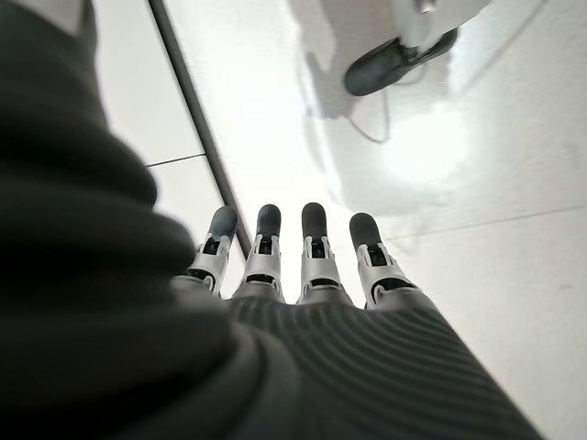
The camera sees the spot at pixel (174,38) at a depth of 0.563 m.
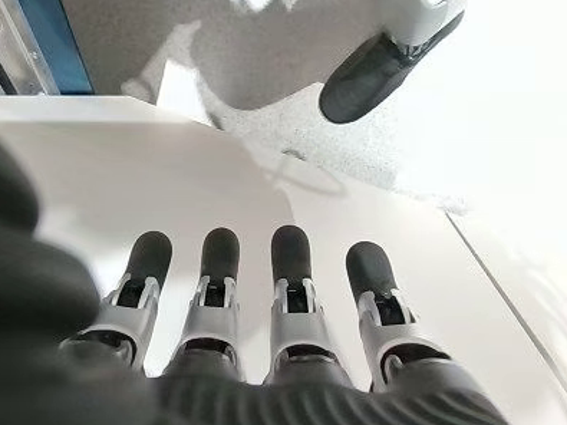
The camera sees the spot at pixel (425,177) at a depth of 0.606 m.
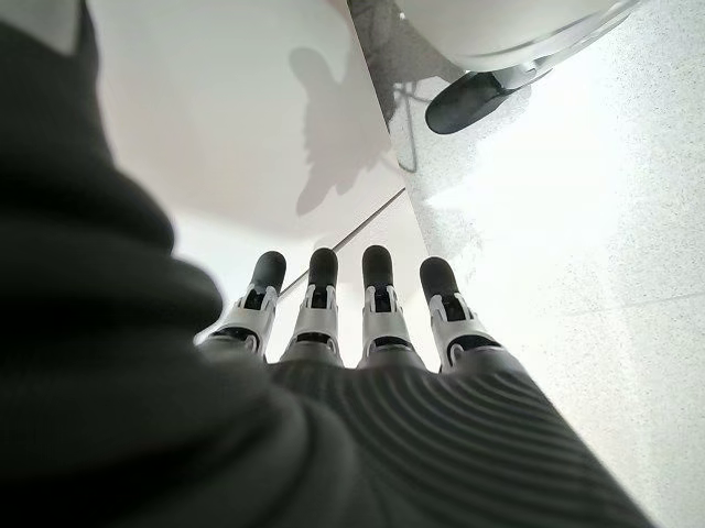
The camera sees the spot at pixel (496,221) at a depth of 0.562 m.
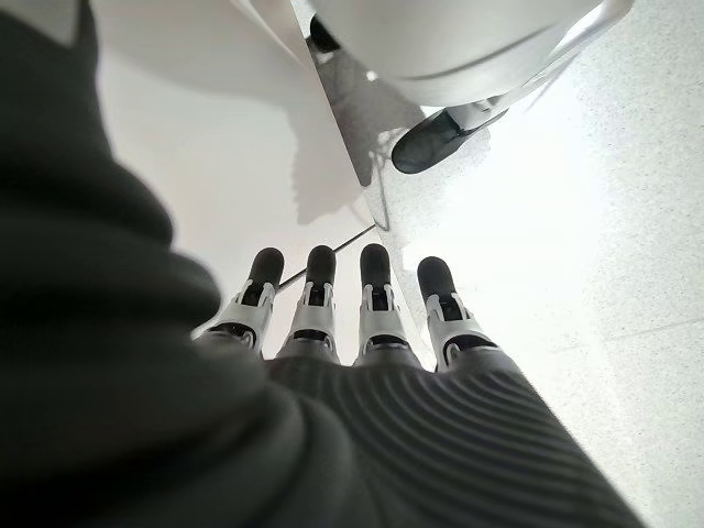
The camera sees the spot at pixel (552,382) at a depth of 0.545 m.
